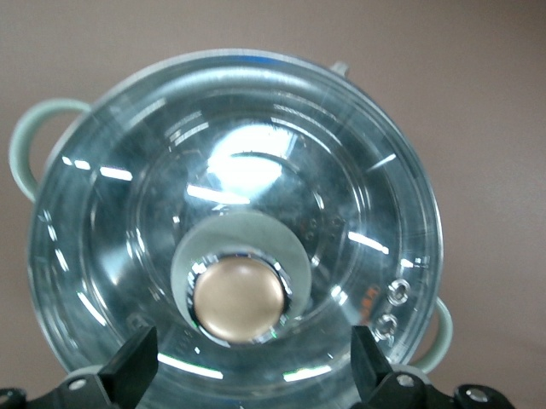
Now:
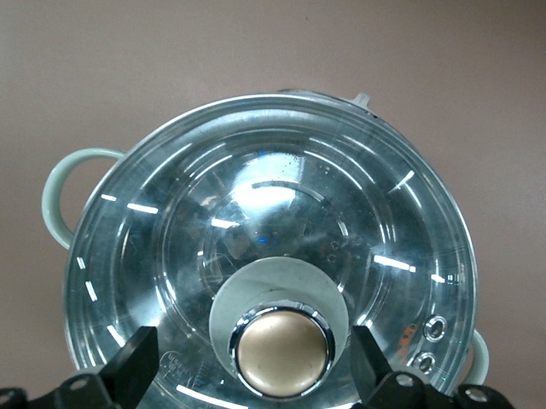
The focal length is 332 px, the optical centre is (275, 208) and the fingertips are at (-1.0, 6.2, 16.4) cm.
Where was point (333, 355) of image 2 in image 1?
[290, 305]
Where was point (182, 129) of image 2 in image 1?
[153, 82]
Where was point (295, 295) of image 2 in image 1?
[258, 246]
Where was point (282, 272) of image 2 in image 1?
[247, 225]
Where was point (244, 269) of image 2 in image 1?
[209, 223]
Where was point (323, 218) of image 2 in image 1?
[300, 189]
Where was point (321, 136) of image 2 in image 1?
[301, 105]
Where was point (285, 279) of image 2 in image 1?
[249, 232]
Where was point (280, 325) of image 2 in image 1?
[238, 272]
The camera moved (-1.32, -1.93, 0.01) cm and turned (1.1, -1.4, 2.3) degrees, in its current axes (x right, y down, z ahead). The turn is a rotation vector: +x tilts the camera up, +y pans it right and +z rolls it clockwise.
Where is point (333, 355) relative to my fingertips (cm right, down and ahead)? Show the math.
In image 1: (290, 305)
Lens distortion: small
With the camera's turn undone = (290, 305) rotated by (-1.1, 1.4, -2.3) degrees = (302, 311)
Shift in y = 311 − 355 = -44 px
Pixels from centre = 311 − 208 = 103 px
Depth = (focal length × move down − pixels from centre × move ahead) ÷ shift = (332 × (-1.93) − 103 × 0.01) ÷ (-44) = (-640.76 − 1.03) ÷ (-44) = -641.79 ÷ (-44) = 14.6 cm
Right of the camera = (x − centre x) × depth ÷ focal length = (333 − 275) × 14.6 ÷ 332 = 2.6 cm
Down from the camera = (y − centre y) × depth ÷ focal length = (355 − 208) × 14.6 ÷ 332 = 6.5 cm
Offset = (right, down, depth) − fingertips = (2.6, 6.5, 14.6) − (-1.0, 6.2, 16.4) = (3.6, 0.3, -1.8) cm
Between the fingers? maybe
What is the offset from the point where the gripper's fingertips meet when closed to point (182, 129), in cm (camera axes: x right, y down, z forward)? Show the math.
In image 1: (153, 82)
Lens distortion: small
With the camera's turn undone = (153, 82) rotated by (-1.1, 1.4, -2.3) degrees = (158, 95)
Shift in y = 95 − 129 = -34 px
Pixels from centre = 95 − 208 = -113 px
Depth = (focal length × move down − pixels from centre × move ahead) ÷ shift = (332 × (-1.93) − (-113) × 0.01) ÷ (-34) = (-640.76 − (-1.13)) ÷ (-34) = -639.63 ÷ (-34) = 18.8 cm
Right of the camera = (x − centre x) × depth ÷ focal length = (182 − 275) × 18.8 ÷ 332 = -5.3 cm
Down from the camera = (y − centre y) × depth ÷ focal length = (129 − 208) × 18.8 ÷ 332 = -4.5 cm
Offset = (right, down, depth) − fingertips = (-5.3, -4.5, 18.8) − (-1.0, 6.2, 16.4) = (-4.3, -10.7, 2.4) cm
Between the fingers? no
